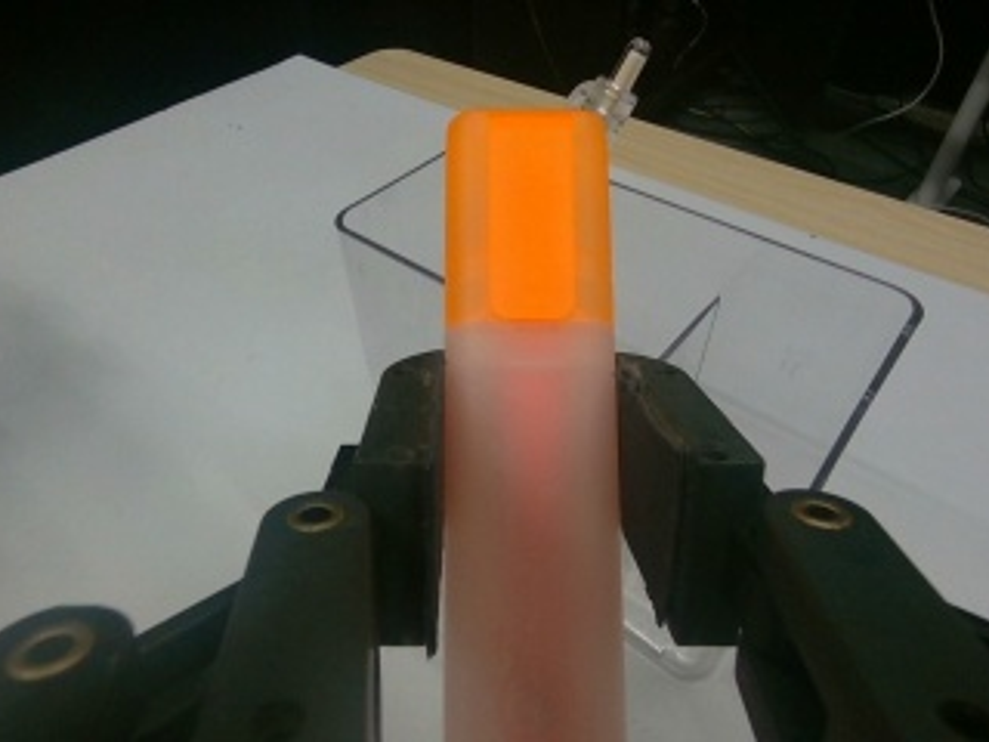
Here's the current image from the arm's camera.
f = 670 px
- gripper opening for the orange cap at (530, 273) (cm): 2
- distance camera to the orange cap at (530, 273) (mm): 93
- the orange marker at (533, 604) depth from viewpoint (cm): 9
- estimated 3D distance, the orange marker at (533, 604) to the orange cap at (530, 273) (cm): 4
